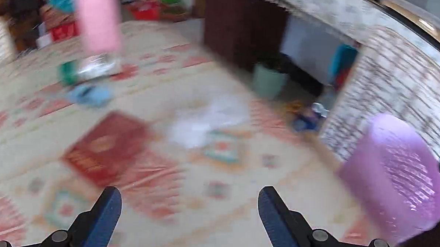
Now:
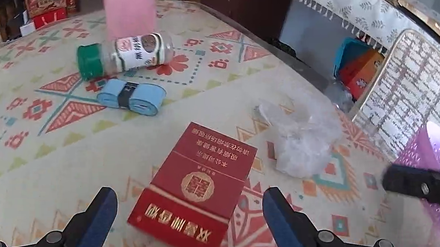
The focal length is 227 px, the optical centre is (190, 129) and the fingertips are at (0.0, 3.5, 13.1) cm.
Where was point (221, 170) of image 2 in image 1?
[119, 136]
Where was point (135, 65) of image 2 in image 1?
[98, 74]
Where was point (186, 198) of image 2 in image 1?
[91, 149]
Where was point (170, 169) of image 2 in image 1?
[91, 134]
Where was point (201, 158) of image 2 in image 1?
[110, 129]
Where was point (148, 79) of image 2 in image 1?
[105, 84]
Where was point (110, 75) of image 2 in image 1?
[83, 81]
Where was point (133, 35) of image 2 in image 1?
[102, 53]
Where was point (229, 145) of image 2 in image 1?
[132, 122]
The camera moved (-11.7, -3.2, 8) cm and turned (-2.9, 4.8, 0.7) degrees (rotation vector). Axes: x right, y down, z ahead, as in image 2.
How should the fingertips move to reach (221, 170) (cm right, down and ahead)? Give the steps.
In image 1: (119, 136)
Lens distortion: small
Corrected for the turn = (119, 136) rotated by (2.9, -4.8, -0.7) degrees = (98, 126)
Disparity in x = 98 - 221 = -123 px
Pixels from centre = 98 - 190 = -92 px
Depth = (focal length · move right - pixels from centre · move ahead) / disparity = (227 · (-11.7) - (-92) · 8) / (-123) = (-2655.9 - (-736)) / (-123) = -1919.9 / (-123) = 15.6 cm
Right of the camera = (x - centre x) · depth / focal length = (221 - 190) · 15.6 / 227 = 2.1 cm
Down from the camera = (y - centre y) · depth / focal length = (170 - 129) · 15.6 / 227 = 2.8 cm
Offset = (right, down, depth) - fingertips = (2.1, 2.8, 15.6) - (0.0, 3.5, 13.1) = (2.1, -0.7, 2.5) cm
Between the fingers? no
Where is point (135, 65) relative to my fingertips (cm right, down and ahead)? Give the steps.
In image 1: (98, 74)
Lens distortion: too large to triangulate
Depth ≈ 23.2 cm
Right of the camera ≈ -5.9 cm
Down from the camera ≈ -6.9 cm
Offset = (right, down, depth) - fingertips = (-5.9, -6.9, 23.2) - (0.0, 3.5, 13.1) = (-5.9, -10.4, 10.1) cm
Between the fingers? no
